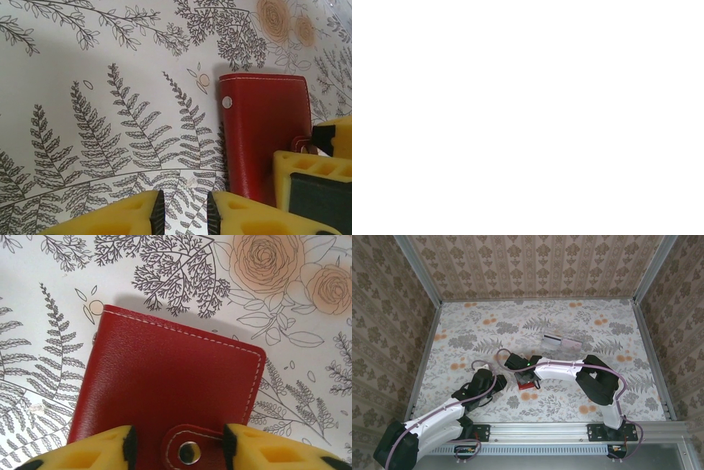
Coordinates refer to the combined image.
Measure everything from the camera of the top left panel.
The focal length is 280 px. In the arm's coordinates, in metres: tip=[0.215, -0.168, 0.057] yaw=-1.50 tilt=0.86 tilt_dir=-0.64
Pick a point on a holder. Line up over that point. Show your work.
Holder: pixel (265, 136)
Where the gripper would land: (126, 188)
Gap right in the picture ≈ 0.080 m
Gap up in the picture ≈ 0.023 m
Picture right, in the arm's axes = (cos(yaw), sin(yaw)) = (cos(-1.50), sin(-1.50)) = (0.071, -0.997)
Picture up, in the arm's axes = (-sin(yaw), cos(yaw)) = (0.997, 0.071)
Move = gap right * picture right + gap up * picture up = 0.080 * (0.071, -0.997) + 0.023 * (0.997, 0.071) = (0.029, -0.078) m
Goal = tip + move = (0.215, -0.168) + (0.029, -0.078) = (0.244, -0.246) m
Length of the move = sqrt(0.029^2 + (-0.078)^2) = 0.083 m
Lined up already (within 0.02 m)? 0.083 >= 0.02, so no
